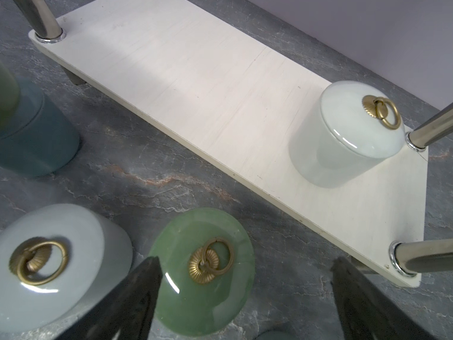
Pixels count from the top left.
In a left-right flipped copy of this image, is the gripper to the right or left of the white canister? left
To back off from the white canister, should the gripper head right or left in the camera's view? right
If a function returns true when its first argument is nearer the camera, does `check(the teal cylinder at x=36, y=143, the white canister)` return true? no
In a depth map from this camera where larger values mean farther, would the white canister have a larger value than the teal cylinder at x=36, y=143? no
With x growing to the right, is centre_x minus the teal cylinder at x=36, y=143's x greater than zero? yes
